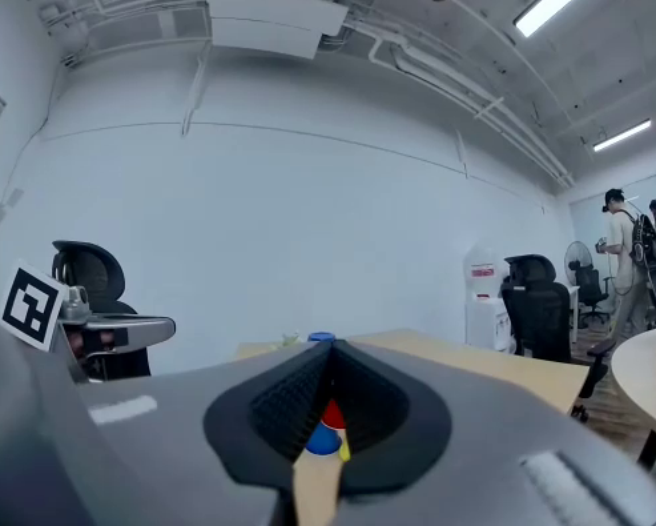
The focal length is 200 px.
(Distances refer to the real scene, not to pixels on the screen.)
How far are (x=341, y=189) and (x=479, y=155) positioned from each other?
2.104 meters

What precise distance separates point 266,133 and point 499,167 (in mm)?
3001

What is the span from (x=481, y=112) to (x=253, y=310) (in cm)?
275.9

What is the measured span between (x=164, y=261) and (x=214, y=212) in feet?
1.364

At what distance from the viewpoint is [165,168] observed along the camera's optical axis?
1.004 metres

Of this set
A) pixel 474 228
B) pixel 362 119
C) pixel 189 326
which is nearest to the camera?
pixel 189 326

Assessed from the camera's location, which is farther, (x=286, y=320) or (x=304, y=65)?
(x=304, y=65)

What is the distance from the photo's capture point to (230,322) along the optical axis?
106.7 centimetres

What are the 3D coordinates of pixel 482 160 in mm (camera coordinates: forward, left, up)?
(1951, -1960, 1251)

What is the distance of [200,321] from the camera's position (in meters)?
1.019

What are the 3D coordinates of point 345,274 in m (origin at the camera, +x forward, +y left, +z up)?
(1.284, -0.110, -0.078)

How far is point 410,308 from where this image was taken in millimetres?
1409

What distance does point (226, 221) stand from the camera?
1104mm

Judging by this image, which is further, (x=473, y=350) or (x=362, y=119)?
(x=362, y=119)

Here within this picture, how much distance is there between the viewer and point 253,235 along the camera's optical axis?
114.4 centimetres

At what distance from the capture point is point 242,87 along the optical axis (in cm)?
118.8

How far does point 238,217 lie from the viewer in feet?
3.696

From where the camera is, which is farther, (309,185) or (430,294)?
(430,294)

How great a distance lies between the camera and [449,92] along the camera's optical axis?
4.349 feet

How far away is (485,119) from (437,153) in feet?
2.721

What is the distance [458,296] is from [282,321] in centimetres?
145.7

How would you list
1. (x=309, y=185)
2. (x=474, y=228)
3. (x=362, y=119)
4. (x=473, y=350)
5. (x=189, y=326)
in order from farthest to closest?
1. (x=474, y=228)
2. (x=362, y=119)
3. (x=309, y=185)
4. (x=189, y=326)
5. (x=473, y=350)

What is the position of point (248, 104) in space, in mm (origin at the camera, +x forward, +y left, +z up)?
(1190, 617, 1180)
